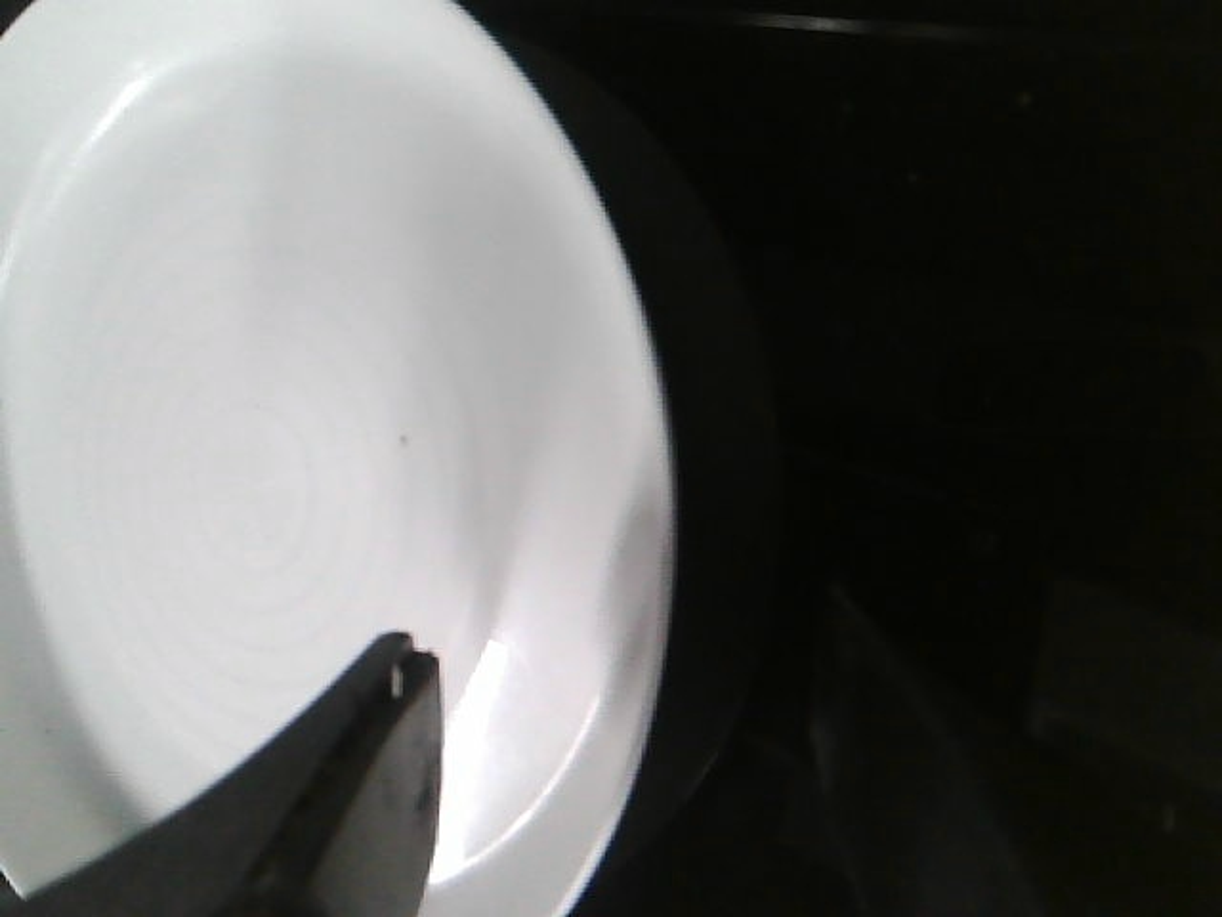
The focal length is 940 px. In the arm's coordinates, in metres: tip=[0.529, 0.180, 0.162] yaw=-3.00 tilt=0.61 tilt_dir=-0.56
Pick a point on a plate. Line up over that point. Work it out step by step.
Plate: at (333, 390)
Spot straight below the gripper: (654, 681)
Error right in the image ~ -0.065 m
Error up in the image ~ 0.043 m
Image right, in the arm's axes = (cos(yaw), sin(yaw)) = (cos(-3.00), sin(-3.00)) = (-0.990, -0.141)
Image up, in the arm's axes = (-sin(yaw), cos(yaw)) = (0.141, -0.990)
Move = error right * image right + error up * image up = -0.065 * (-0.990, -0.141) + 0.043 * (0.141, -0.990) = (0.070, -0.033) m
New position = tip + move = (0.529, 0.180) + (0.070, -0.033) = (0.599, 0.147) m
Length of the move = sqrt(0.070**2 + (-0.033)**2) = 0.077 m
Lined up before the move (within 0.02 m)? 0.077 >= 0.02, so no
